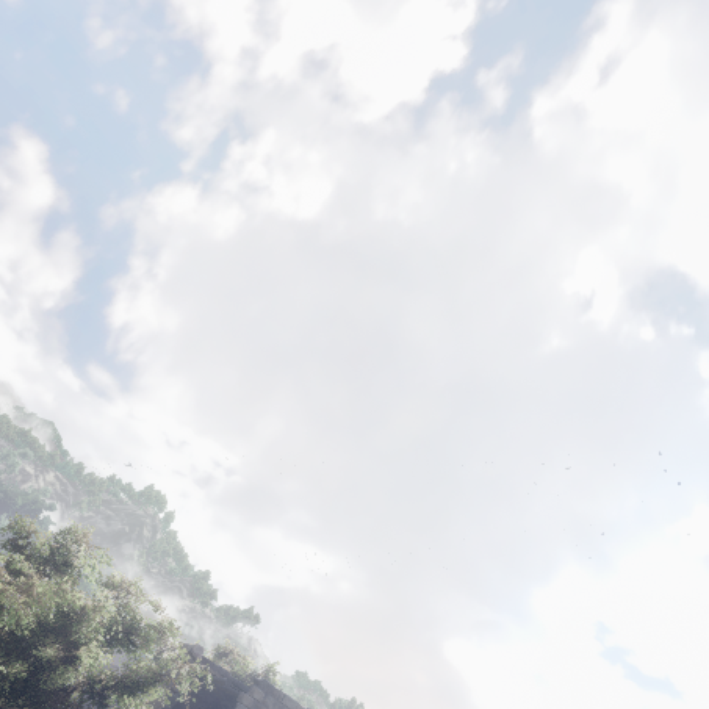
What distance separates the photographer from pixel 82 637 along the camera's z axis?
11847mm

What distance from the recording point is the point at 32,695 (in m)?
11.7

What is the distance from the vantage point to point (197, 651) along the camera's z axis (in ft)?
78.9

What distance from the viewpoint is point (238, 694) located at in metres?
21.7

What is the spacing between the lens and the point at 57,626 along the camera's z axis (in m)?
11.6

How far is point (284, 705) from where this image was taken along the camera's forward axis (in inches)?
845

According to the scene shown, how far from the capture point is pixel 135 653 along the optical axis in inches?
556
